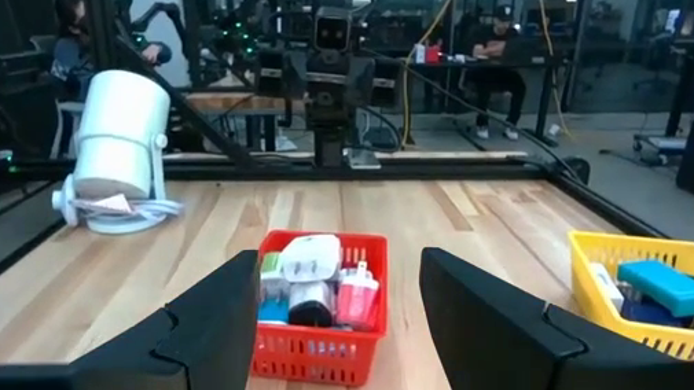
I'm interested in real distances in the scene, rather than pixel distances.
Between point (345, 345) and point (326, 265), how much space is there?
2.66 inches

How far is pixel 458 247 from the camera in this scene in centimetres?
54.0

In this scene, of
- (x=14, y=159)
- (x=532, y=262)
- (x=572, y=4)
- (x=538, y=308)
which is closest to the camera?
(x=538, y=308)

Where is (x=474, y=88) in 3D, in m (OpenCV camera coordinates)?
(1.145, -0.963, 4.164)

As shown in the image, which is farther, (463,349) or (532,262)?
(532,262)

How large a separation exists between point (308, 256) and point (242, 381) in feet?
0.838

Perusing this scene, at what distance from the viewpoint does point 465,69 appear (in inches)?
161.11

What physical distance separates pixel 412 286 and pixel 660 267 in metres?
0.210

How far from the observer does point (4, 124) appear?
0.737 metres

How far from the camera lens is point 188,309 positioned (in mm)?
72

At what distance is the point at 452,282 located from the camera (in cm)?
8.9

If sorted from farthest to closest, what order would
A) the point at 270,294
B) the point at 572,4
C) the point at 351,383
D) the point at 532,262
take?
the point at 572,4
the point at 532,262
the point at 270,294
the point at 351,383

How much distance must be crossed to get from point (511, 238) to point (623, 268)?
0.532 ft

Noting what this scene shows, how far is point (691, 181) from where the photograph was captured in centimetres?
313.3

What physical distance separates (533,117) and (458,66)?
3.162 feet

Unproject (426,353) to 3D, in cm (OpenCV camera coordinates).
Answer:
(6.3, 12.7, 36.4)

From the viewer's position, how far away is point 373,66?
555mm

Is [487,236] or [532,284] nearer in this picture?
[532,284]

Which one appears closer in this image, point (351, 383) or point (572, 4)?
point (351, 383)

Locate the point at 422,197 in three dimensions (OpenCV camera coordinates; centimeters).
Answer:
(11.4, 0.3, 69.9)

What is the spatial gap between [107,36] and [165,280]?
449 millimetres

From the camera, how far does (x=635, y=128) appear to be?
430.4cm

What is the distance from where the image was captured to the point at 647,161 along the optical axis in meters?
3.776
